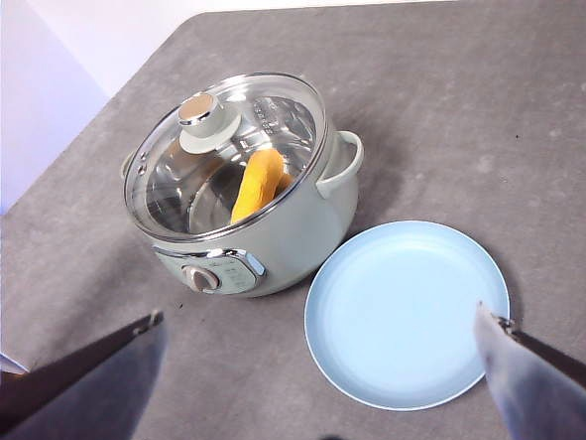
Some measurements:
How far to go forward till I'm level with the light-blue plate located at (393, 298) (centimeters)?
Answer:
The forward distance from the fingertips along the tool axis to the light-blue plate located at (393, 298) is 29.4 cm.
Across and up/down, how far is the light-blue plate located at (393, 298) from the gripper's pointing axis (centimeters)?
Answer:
To line the gripper up with the light-blue plate located at (393, 298) in its own frame, it should move 7.1 cm right and 15.5 cm down.
